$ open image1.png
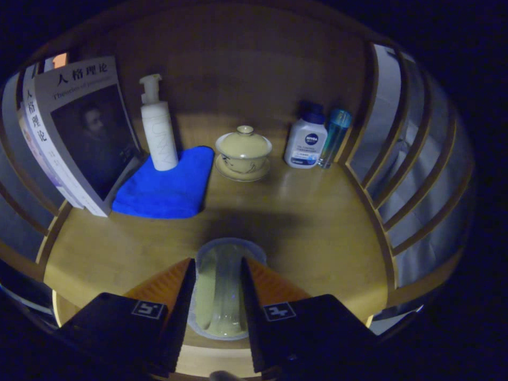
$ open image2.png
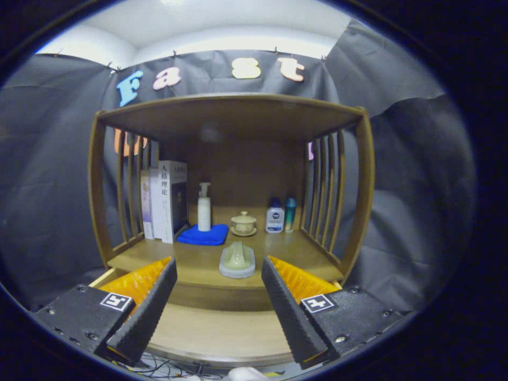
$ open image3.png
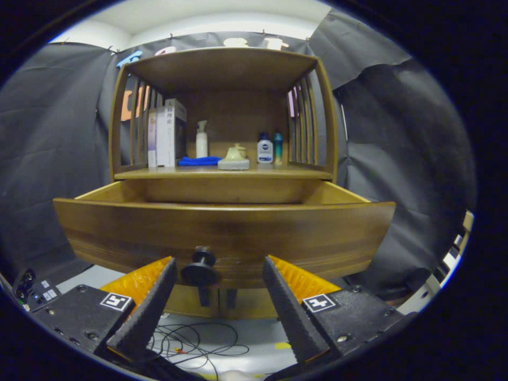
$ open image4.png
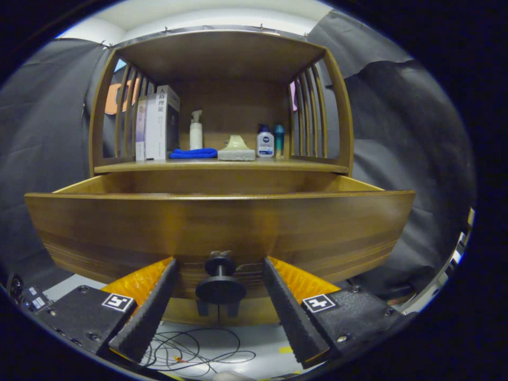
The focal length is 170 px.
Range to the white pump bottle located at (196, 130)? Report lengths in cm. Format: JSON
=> {"value_cm": 53.0}
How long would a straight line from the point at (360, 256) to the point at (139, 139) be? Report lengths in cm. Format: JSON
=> {"value_cm": 59.7}
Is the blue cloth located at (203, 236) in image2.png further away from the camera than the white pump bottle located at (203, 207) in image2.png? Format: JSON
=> {"value": false}
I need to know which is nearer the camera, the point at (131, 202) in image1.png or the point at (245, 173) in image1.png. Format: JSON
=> {"value": "point at (131, 202) in image1.png"}
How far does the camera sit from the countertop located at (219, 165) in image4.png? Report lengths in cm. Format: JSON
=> {"value_cm": 27.9}
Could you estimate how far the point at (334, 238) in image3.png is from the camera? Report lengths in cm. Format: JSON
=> {"value_cm": 16.4}
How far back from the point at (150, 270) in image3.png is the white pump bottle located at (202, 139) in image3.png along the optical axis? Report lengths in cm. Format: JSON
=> {"value_cm": 50.8}
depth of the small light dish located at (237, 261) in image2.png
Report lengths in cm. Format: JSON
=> {"value_cm": 31.1}
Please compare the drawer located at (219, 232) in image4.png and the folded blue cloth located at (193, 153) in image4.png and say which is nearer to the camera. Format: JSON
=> {"value": "drawer"}
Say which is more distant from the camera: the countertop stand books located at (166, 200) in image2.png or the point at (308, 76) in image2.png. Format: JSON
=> {"value": "point at (308, 76) in image2.png"}
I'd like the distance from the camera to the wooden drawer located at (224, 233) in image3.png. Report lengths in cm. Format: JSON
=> {"value_cm": 14.6}
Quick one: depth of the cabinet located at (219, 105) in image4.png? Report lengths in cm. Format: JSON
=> {"value_cm": 56.3}
